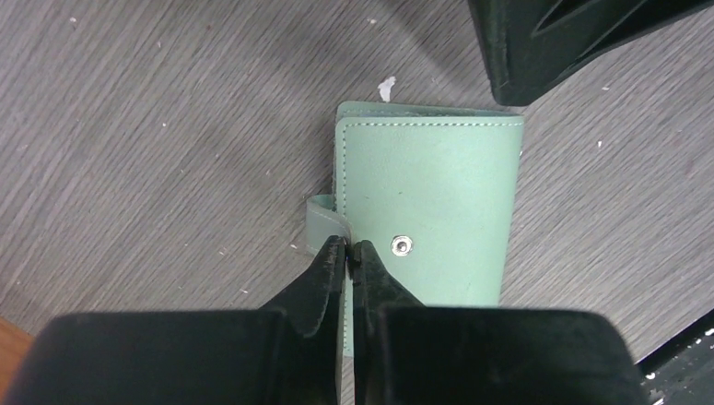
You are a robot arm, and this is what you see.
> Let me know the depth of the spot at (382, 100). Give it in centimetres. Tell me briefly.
16.8 cm, roughly.
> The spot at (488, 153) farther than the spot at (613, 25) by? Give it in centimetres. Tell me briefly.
The spot at (488, 153) is 6.3 cm farther back.
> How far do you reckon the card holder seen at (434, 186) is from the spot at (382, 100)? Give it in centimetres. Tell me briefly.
4.4 cm
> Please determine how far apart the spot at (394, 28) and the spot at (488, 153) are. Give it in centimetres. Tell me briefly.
My estimate is 6.3 cm.
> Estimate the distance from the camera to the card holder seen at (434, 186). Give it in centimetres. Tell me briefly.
Looks like 15.6 cm.
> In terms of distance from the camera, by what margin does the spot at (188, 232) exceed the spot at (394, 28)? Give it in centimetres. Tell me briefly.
The spot at (188, 232) is 2.6 cm farther back.
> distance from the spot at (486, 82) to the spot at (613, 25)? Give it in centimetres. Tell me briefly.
Best guess: 7.6 cm.
